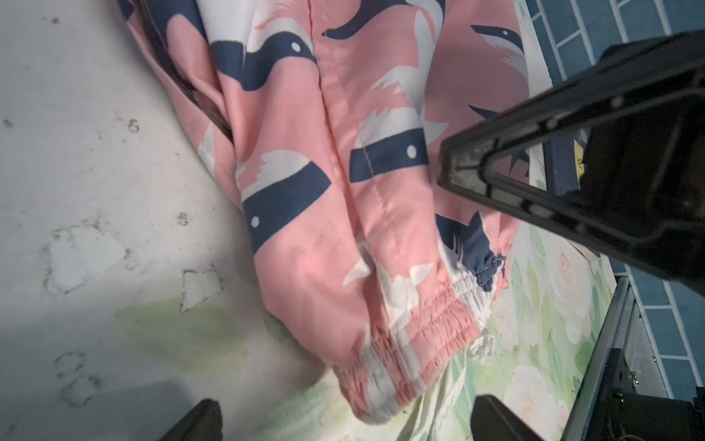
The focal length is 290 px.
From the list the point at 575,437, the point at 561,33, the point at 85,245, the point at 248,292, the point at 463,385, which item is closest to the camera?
the point at 85,245

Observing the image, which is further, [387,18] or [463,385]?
[463,385]

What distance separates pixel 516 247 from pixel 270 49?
0.264 meters

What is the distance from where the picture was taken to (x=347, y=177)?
115mm

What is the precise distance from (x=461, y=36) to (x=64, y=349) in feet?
0.725

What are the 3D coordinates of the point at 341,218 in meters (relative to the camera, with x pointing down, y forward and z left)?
(0.000, 0.105, 0.004)

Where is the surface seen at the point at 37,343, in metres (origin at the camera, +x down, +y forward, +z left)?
(0.033, 0.080, 0.089)

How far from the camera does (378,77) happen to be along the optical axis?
12.4 centimetres

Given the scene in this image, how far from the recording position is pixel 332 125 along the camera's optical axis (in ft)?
0.390

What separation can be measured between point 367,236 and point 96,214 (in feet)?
0.298

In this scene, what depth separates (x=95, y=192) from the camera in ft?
0.310

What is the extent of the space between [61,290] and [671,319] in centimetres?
77.7

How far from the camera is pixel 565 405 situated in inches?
10.78

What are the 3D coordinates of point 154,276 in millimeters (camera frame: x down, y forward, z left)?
(18, 99, 69)

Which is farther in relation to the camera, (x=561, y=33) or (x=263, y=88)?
(x=561, y=33)

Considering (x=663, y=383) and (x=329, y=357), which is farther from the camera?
(x=663, y=383)

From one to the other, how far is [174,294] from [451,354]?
0.332 feet

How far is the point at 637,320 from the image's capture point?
48.8cm

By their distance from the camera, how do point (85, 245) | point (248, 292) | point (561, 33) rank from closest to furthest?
1. point (85, 245)
2. point (248, 292)
3. point (561, 33)

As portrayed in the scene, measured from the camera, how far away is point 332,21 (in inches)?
5.45

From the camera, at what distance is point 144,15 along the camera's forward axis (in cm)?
10.4

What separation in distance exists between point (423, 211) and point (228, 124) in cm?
8.2

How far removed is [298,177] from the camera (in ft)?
0.333
